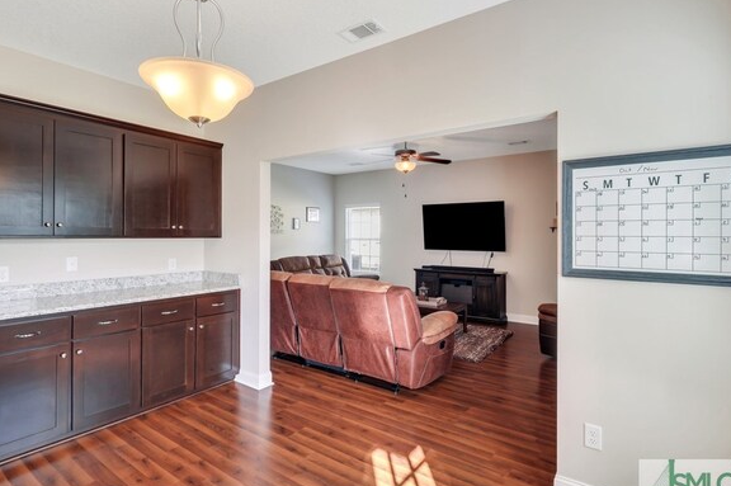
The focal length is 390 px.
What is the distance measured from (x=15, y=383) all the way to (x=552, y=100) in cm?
372

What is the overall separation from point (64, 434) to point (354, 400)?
214cm

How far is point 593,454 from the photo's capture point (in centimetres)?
209

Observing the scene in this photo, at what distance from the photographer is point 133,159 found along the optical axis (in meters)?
3.35

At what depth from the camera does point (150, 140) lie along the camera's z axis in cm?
346

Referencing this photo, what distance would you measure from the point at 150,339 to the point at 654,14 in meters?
3.91

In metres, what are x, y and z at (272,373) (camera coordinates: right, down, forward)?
(-0.98, 1.37, 4.07)

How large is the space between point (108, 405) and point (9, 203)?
5.30 feet

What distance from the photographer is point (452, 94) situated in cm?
255

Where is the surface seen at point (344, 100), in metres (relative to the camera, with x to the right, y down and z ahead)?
(-0.17, -1.14, 3.12)

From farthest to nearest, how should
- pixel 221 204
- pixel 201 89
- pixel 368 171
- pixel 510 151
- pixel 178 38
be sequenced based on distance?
1. pixel 368 171
2. pixel 510 151
3. pixel 221 204
4. pixel 178 38
5. pixel 201 89

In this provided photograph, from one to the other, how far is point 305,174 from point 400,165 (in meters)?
3.12

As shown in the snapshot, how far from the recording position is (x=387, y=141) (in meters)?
2.90

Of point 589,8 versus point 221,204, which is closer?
point 589,8

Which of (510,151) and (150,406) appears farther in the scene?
(510,151)

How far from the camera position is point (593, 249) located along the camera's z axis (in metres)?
2.09

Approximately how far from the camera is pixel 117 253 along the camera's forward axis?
3554 mm

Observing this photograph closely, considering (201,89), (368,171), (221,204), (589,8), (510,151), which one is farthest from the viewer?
(368,171)

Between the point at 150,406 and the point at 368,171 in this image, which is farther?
the point at 368,171

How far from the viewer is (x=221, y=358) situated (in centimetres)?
371

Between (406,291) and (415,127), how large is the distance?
1432 mm

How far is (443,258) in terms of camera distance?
7.29 m

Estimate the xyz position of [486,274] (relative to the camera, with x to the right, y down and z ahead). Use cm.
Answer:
(201, 53, 645)
